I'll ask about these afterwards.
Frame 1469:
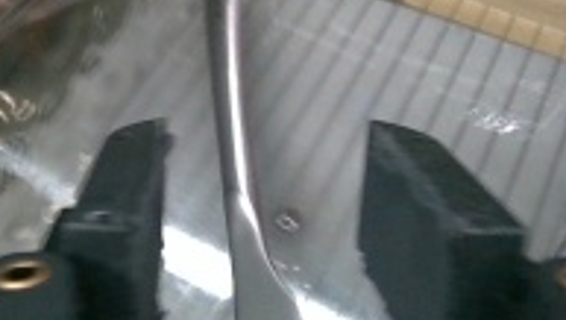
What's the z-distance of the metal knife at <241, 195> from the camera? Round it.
~8 in
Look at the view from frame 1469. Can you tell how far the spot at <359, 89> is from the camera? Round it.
~9 in
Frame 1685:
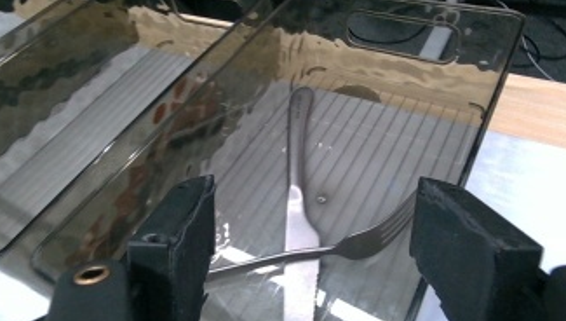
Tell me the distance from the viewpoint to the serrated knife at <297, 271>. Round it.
~9 in
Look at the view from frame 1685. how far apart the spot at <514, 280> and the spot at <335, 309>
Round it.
~6 in
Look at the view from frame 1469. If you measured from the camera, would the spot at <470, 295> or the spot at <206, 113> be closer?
the spot at <470, 295>
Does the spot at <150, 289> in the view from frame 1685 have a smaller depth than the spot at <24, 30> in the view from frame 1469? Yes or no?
yes
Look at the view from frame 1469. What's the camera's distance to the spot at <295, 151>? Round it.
~9 in
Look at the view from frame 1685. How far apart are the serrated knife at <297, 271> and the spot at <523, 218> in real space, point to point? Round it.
~5 in
